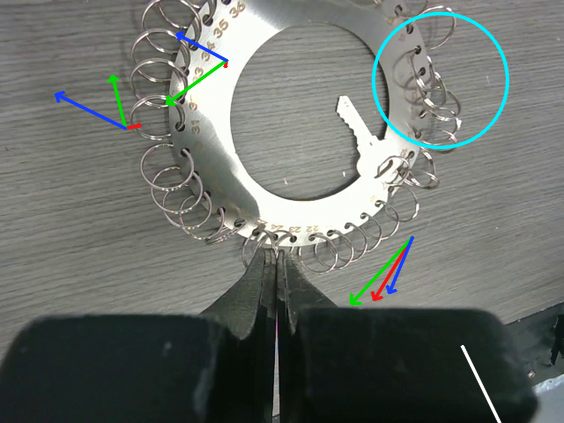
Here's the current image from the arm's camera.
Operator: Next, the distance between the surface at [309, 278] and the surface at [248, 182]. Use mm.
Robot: That's roughly 75 mm.
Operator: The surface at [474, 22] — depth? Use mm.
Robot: Around 185 mm.
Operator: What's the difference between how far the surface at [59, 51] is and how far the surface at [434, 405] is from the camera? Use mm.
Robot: About 100 mm.
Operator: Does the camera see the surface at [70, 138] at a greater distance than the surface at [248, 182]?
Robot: no
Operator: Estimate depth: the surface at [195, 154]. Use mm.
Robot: Roughly 160 mm from the viewpoint.
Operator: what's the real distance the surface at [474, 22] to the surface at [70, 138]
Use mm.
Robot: Just about 209 mm.
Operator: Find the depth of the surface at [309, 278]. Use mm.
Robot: The depth is 211 mm.
